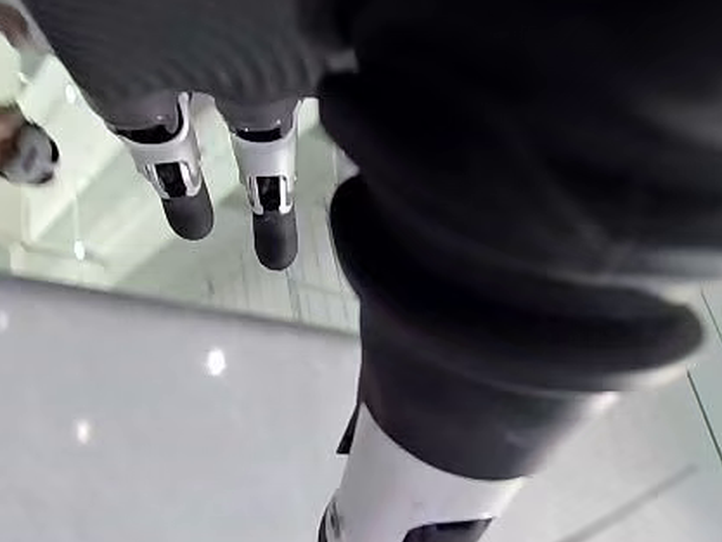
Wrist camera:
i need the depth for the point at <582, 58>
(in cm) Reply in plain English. Roughly 4.6cm from the viewpoint.
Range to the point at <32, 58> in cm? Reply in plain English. Maybe 25.5cm.
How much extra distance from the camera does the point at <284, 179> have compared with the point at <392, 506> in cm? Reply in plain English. Approximately 7.1cm.
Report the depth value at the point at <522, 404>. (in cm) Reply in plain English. About 6.7cm.
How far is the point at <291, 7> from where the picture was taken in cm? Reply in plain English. It's roughly 6.9cm from the lens.
